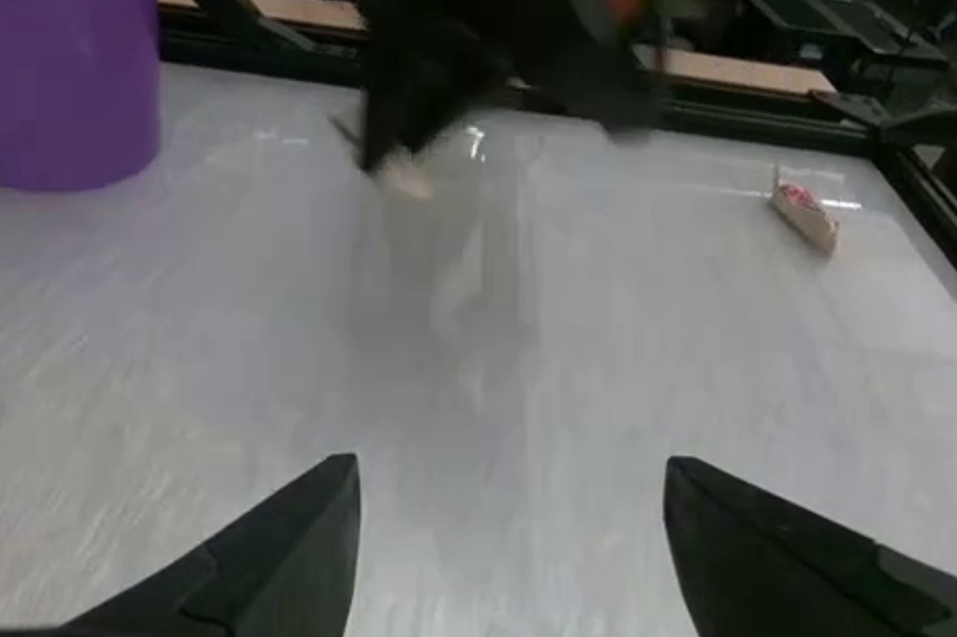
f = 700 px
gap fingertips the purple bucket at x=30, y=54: 14 inches.
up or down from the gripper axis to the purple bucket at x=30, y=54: Up.
